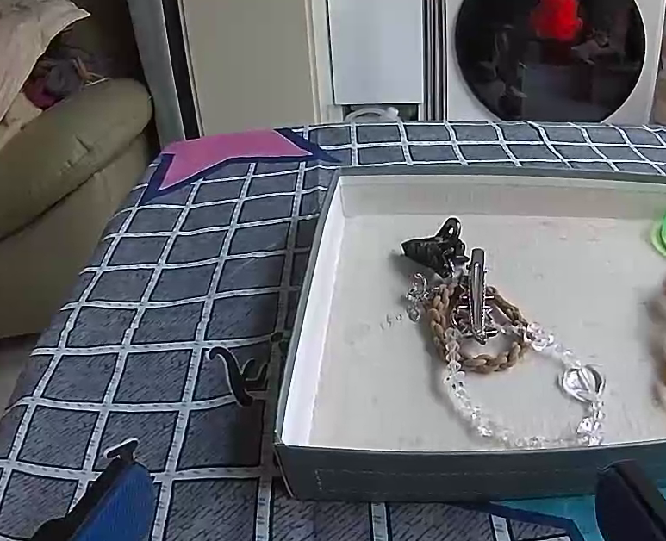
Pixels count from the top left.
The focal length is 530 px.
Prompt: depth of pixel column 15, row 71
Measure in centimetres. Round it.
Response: Approximately 86 cm.

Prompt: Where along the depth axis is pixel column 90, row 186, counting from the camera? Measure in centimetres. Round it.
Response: Its depth is about 86 cm.

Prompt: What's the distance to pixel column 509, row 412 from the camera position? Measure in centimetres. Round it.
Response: Maybe 21 cm.

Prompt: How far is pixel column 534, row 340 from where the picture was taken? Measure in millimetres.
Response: Approximately 233 mm.

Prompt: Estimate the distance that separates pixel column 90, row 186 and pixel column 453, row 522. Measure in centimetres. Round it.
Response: They're about 87 cm apart.

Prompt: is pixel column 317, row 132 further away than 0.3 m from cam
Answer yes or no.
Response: Yes

